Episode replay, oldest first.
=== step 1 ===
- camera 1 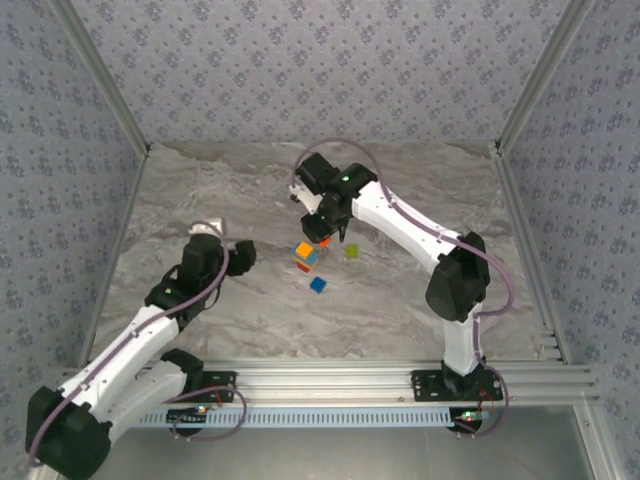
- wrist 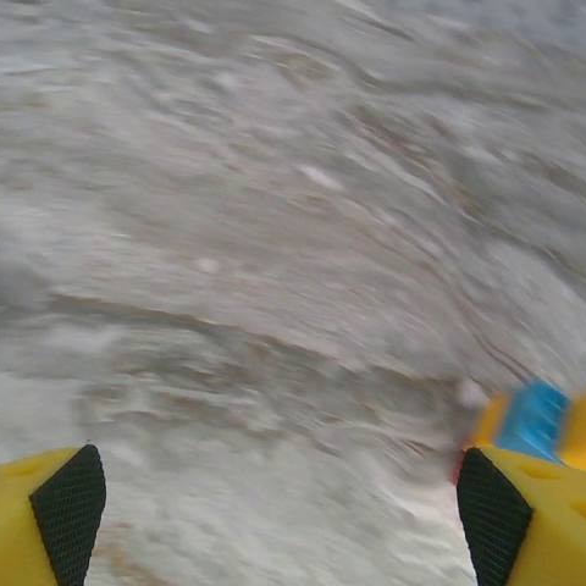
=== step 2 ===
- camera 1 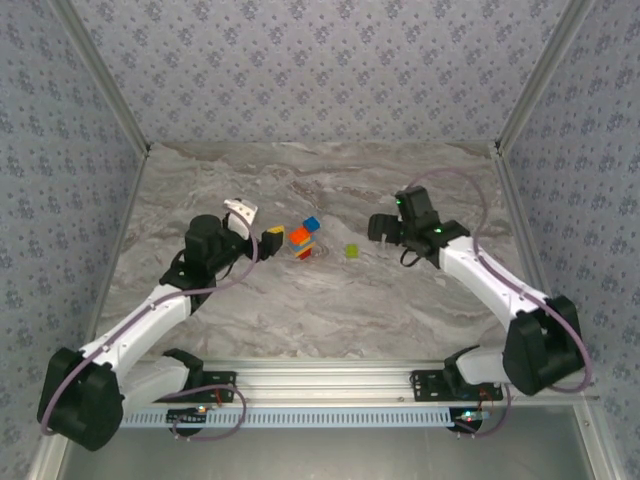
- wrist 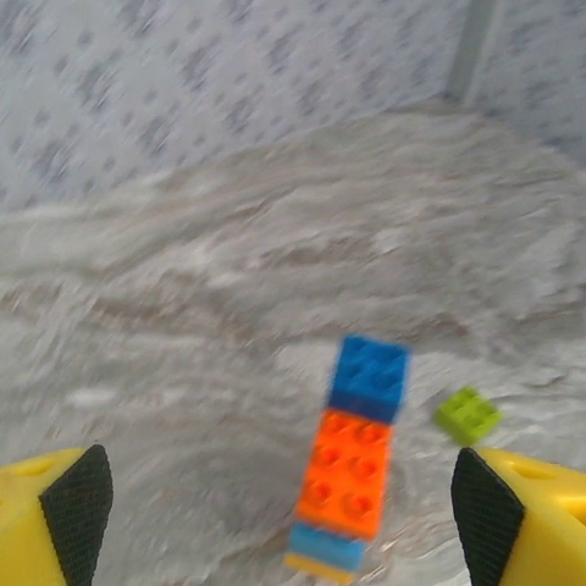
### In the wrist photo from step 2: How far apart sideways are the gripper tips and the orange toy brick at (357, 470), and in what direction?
32 millimeters to the right.

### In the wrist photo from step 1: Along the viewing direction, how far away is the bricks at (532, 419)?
201 millimeters or so.

